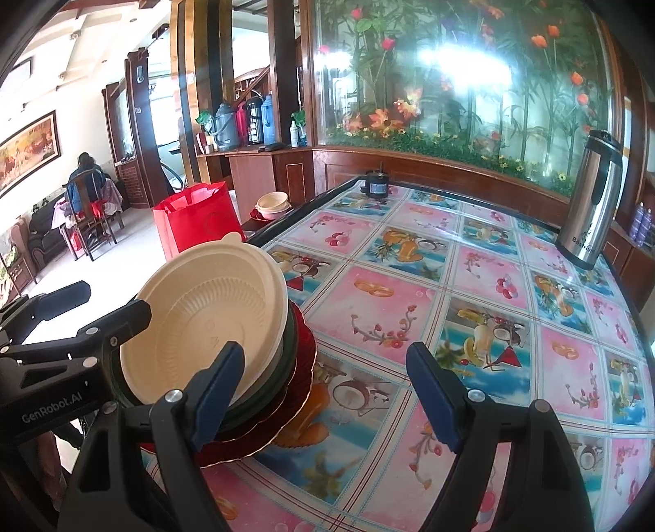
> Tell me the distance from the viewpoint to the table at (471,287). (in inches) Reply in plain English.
Along the camera's viewing axis, the table at (471,287) is 12.3 in out.
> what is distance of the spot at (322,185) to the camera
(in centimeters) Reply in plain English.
The camera is separated from the spot at (322,185) by 148.9 cm.
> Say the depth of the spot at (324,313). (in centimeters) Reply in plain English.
The z-distance from the camera to the spot at (324,313) is 29.2 cm.
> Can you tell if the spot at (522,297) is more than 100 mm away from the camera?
yes
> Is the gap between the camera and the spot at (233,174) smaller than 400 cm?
yes
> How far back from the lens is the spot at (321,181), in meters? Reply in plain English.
The depth of the spot at (321,181) is 1.473 m.
